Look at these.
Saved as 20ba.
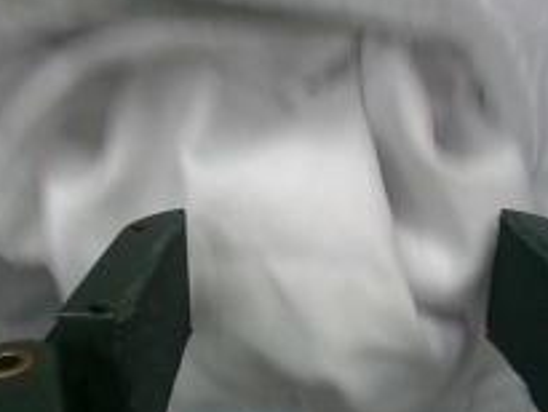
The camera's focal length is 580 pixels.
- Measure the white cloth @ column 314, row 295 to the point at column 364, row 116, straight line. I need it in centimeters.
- 3.1 centimeters
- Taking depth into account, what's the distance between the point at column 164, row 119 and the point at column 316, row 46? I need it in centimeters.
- 2.9 centimeters
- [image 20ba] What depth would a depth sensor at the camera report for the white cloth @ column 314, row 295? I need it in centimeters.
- 9.0 centimeters
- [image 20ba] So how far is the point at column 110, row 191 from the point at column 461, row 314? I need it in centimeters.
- 6.5 centimeters
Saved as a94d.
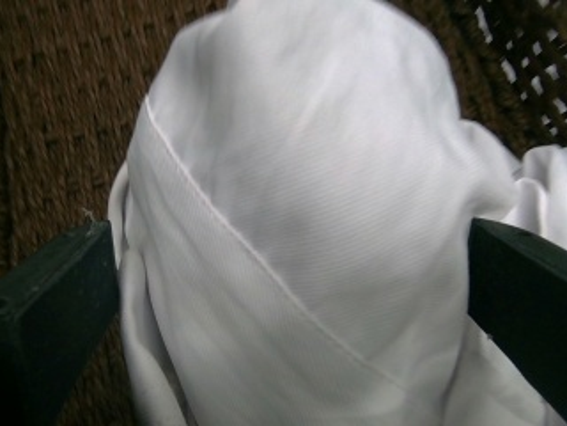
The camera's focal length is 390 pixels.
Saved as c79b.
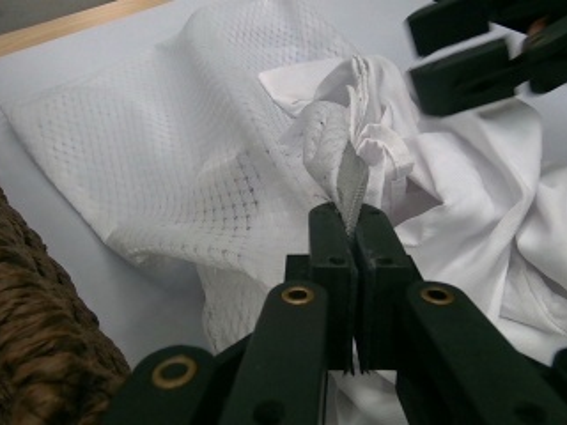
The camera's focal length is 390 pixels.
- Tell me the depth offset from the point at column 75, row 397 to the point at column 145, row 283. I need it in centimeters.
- 14.4 centimeters
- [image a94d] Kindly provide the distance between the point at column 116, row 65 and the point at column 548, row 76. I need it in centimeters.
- 20.5 centimeters
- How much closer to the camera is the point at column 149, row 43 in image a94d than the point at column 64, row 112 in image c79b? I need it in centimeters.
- 9.3 centimeters
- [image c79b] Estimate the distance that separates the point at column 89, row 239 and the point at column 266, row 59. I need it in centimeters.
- 20.3 centimeters
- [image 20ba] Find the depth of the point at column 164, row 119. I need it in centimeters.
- 10.3 centimeters
